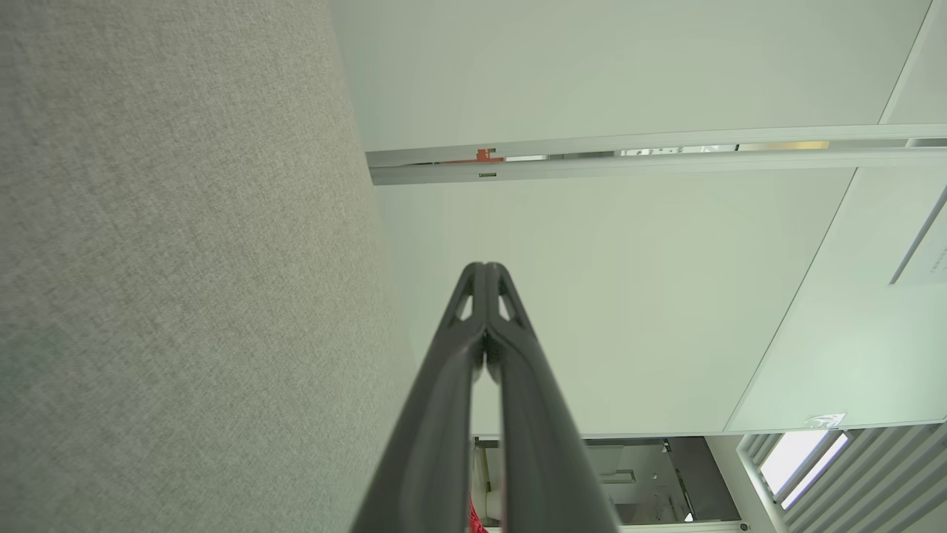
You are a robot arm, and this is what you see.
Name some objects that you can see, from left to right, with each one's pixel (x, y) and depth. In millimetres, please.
white cabinet: [420, 73], 631 mm
white cabinet: [652, 303], 871 mm

